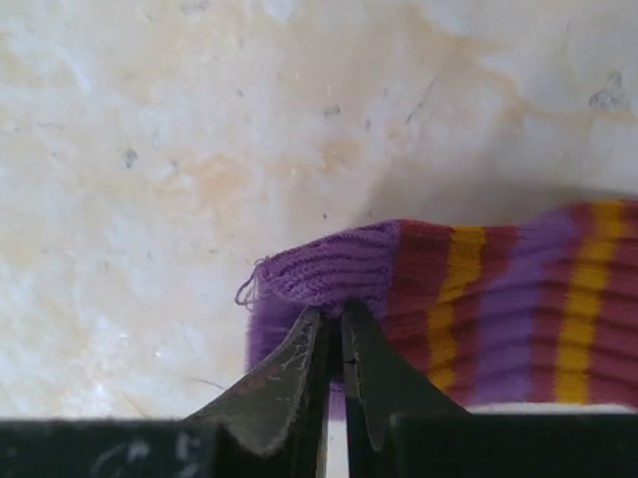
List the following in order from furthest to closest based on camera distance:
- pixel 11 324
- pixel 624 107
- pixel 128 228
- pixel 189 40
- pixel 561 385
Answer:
pixel 11 324 > pixel 128 228 > pixel 189 40 > pixel 561 385 > pixel 624 107

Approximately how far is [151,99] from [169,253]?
6.0cm

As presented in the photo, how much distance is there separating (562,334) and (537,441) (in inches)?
6.49

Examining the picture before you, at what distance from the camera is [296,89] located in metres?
0.198

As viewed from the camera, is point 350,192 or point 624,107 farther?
point 350,192

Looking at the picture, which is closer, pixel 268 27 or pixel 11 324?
pixel 268 27

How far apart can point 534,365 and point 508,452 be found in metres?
0.169

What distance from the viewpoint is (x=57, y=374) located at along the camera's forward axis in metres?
0.268

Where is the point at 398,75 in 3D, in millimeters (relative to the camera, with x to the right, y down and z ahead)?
(26, -53, 185)

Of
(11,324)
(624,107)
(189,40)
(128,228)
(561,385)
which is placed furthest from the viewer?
(11,324)

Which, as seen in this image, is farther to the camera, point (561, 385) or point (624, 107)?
point (561, 385)

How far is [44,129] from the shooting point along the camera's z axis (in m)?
0.238

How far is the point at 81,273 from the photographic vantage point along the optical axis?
0.249 metres

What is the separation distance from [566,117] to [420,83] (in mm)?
47

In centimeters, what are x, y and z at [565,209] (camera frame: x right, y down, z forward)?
(7.8, -0.9, 17.6)

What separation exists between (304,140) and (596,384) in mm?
127

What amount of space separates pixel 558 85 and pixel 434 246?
0.204ft

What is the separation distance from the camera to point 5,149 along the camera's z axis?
0.812ft

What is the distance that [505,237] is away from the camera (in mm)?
182

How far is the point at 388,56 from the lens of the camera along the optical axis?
0.185 meters

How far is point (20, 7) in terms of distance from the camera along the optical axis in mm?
228

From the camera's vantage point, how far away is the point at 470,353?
0.627 ft

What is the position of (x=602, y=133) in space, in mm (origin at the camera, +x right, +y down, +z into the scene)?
(86, -32, 168)
